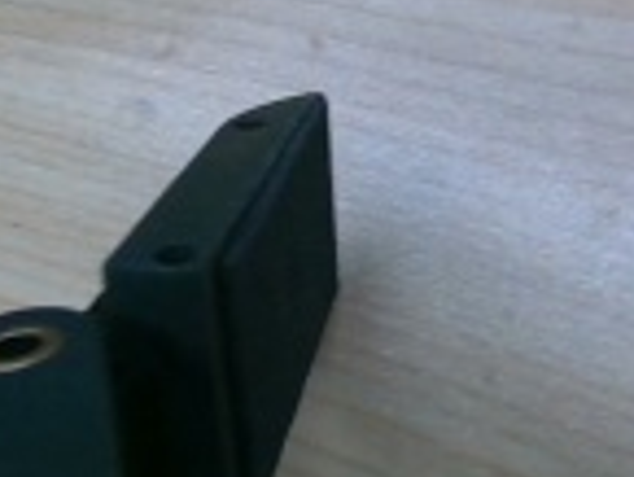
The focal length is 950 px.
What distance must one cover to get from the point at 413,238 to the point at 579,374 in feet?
0.081

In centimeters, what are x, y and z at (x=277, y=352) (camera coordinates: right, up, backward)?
(-0.3, -0.9, -8.0)

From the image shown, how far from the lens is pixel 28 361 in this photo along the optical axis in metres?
0.069

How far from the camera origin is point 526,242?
109 mm

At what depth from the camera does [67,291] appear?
11.8 cm

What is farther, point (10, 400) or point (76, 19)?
point (76, 19)

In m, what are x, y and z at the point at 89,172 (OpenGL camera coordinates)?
(-0.027, 0.008, -0.123)

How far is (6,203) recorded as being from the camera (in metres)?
0.124

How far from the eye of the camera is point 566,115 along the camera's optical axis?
0.372ft

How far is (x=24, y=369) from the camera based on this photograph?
6.8cm

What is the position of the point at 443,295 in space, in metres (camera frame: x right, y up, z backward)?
(0.015, -0.006, -0.109)

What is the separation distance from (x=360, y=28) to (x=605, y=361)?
0.053 metres

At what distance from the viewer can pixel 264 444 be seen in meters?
0.077

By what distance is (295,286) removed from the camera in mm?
84

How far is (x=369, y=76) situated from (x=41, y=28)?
0.145 feet

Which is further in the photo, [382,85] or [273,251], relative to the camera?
[382,85]

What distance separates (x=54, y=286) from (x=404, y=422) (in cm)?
4.4

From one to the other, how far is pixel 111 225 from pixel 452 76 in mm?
44

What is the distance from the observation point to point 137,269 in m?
0.069
